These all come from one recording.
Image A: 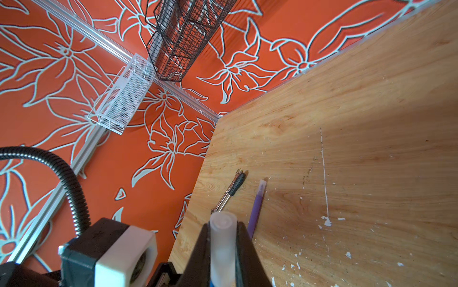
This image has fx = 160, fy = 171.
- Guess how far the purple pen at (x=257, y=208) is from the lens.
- 37.3 cm
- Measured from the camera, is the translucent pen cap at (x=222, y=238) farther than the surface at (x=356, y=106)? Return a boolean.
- False
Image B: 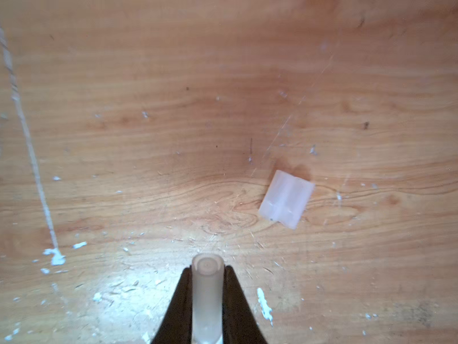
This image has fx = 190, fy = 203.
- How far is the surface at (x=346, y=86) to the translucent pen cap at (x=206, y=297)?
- 17.4 cm
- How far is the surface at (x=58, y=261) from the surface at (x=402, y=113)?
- 30.2 cm
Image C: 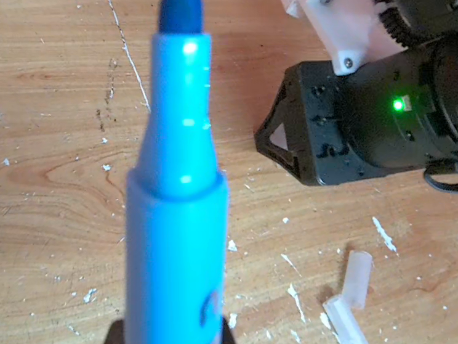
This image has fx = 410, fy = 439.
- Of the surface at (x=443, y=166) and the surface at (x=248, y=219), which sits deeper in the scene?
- The surface at (x=248, y=219)
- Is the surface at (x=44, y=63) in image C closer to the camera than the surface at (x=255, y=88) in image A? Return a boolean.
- True
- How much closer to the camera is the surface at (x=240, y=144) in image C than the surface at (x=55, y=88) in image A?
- 22.9 cm
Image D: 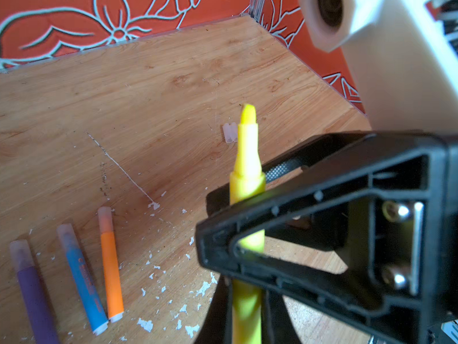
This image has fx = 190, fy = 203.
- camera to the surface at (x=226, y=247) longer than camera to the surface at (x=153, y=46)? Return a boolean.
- False
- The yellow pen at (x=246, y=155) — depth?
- 7.4 cm
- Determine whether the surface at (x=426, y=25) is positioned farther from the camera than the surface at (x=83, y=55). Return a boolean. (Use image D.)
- False
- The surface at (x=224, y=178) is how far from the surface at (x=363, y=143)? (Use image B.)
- 11.7 cm
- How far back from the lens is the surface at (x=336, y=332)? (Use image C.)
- 32.3 cm
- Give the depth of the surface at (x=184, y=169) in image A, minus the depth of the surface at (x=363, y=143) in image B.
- 59.8 cm
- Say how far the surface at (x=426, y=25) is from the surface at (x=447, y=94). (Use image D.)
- 2.3 cm
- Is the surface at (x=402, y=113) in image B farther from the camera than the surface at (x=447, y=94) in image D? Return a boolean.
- True
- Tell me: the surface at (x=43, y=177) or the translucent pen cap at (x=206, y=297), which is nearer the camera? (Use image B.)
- The translucent pen cap at (x=206, y=297)
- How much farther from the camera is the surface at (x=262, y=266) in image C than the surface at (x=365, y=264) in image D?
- 24.3 cm
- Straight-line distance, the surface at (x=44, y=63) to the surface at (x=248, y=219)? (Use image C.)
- 18.2 cm
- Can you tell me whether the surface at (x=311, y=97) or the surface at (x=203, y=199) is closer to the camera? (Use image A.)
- The surface at (x=311, y=97)
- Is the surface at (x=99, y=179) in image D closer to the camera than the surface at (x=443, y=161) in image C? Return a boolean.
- False
